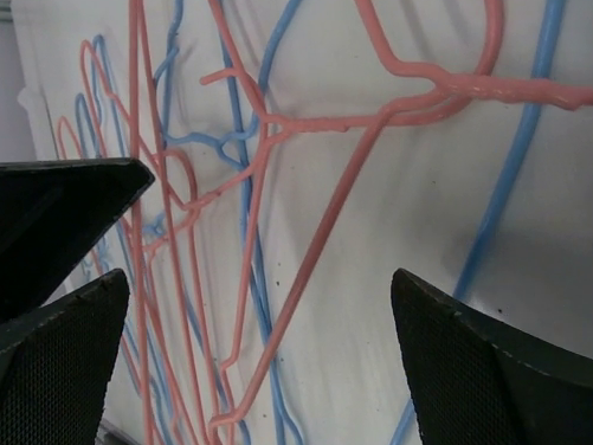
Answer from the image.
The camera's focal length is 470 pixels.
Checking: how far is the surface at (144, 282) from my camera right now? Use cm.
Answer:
40.2 cm
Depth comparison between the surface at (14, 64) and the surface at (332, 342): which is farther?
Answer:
The surface at (14, 64)
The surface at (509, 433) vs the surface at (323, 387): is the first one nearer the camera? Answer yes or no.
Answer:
Yes
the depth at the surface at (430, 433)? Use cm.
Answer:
11.7 cm
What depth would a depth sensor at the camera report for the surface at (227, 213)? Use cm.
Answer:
26.6 cm
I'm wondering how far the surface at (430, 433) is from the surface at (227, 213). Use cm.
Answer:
17.6 cm
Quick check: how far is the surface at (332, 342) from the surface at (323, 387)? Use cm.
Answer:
2.6 cm
